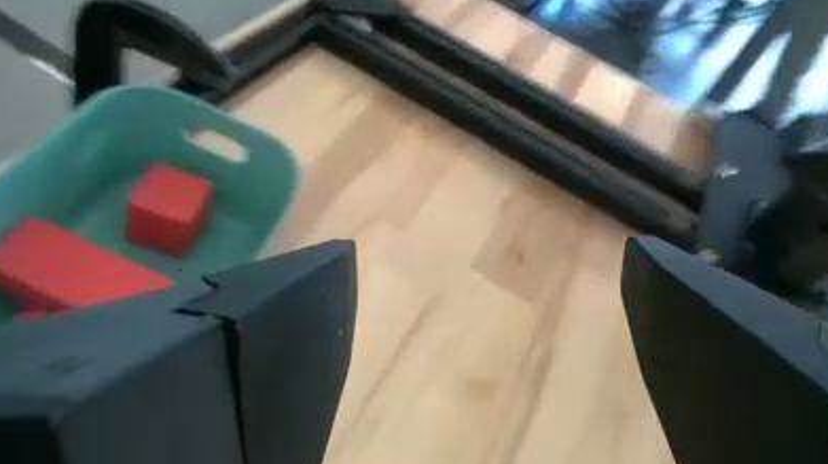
The red block seen at (172, 193) lies at roughly 13 inches from the camera.
